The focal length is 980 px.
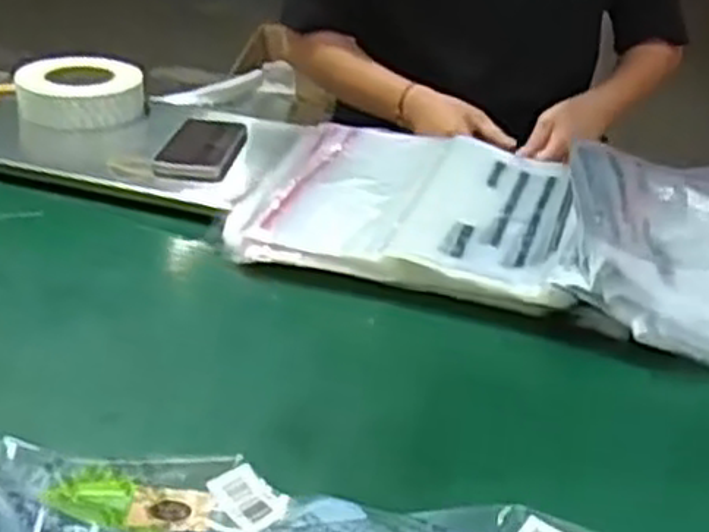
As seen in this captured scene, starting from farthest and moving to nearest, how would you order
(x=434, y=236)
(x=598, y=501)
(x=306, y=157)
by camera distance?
(x=306, y=157) > (x=434, y=236) > (x=598, y=501)

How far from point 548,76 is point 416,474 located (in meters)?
0.69

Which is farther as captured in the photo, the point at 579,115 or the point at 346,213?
the point at 579,115

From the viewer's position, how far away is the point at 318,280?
0.88 meters

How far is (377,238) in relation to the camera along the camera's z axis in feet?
2.87

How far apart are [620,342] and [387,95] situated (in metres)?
0.50

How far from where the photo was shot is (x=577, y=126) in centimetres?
112.0

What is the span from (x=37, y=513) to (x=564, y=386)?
0.39 meters

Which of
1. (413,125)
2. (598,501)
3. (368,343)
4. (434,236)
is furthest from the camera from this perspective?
(413,125)

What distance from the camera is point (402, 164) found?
1.00m

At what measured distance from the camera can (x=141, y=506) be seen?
0.55 metres

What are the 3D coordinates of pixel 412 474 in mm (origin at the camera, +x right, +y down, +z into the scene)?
(38, 136, 651)

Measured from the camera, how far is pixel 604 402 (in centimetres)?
72.0

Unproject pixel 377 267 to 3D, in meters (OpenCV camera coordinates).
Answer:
(0.020, 0.001, 0.858)

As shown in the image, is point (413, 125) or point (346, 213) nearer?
point (346, 213)

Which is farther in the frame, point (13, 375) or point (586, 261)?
point (586, 261)

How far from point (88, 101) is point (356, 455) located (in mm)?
599

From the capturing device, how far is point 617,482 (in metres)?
0.63

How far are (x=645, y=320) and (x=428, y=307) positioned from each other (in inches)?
7.22

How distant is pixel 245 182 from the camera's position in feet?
3.30

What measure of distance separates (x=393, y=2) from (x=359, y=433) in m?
0.63

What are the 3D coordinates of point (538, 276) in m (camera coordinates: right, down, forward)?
(0.155, 0.009, 0.822)

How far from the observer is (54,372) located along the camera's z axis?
75.1 cm
